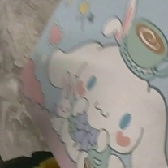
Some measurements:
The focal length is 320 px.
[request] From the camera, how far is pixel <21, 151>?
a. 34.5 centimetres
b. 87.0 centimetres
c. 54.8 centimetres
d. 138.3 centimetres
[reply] a.
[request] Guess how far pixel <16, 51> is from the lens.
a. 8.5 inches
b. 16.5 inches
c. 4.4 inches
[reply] b.
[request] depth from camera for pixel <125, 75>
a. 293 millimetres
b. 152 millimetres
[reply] b.
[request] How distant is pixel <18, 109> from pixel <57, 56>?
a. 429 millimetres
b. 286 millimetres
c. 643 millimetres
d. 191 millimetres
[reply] d.
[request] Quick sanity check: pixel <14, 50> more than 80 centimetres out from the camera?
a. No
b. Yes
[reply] a.
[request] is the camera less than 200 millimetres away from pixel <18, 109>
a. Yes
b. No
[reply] b.
